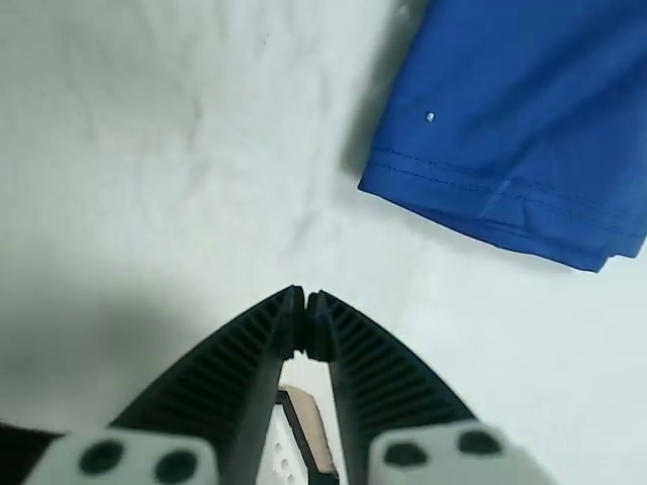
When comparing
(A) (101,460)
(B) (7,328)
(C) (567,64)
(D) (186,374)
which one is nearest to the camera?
(A) (101,460)

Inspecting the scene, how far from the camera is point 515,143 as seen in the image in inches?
7.68

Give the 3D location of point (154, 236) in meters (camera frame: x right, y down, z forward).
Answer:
(-0.088, -0.003, 0.223)

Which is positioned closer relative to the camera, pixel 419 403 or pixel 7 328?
pixel 419 403

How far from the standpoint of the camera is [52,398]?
24.2 centimetres

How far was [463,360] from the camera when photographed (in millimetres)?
253

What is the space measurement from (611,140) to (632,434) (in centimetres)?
19.1

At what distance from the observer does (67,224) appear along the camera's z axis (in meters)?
0.218

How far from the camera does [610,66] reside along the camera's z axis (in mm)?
187

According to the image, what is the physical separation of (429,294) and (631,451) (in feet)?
0.561

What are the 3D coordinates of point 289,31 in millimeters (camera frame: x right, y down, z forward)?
(-20, -93, 201)

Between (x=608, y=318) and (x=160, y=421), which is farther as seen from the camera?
(x=608, y=318)

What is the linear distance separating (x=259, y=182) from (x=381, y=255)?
7.1 cm

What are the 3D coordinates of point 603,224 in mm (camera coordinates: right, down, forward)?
(120, -8, 205)

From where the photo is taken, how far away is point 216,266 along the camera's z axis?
0.229 meters

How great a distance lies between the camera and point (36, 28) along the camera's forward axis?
0.637ft

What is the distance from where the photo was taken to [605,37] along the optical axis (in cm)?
18.6

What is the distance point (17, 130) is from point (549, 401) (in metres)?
0.308

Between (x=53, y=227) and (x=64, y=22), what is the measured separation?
0.302ft

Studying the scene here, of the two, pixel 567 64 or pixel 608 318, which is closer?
pixel 567 64

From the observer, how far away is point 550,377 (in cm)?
26.1

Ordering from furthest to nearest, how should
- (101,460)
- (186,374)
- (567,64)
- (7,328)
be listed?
(7,328) → (567,64) → (186,374) → (101,460)

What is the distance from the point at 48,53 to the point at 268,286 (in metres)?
0.143
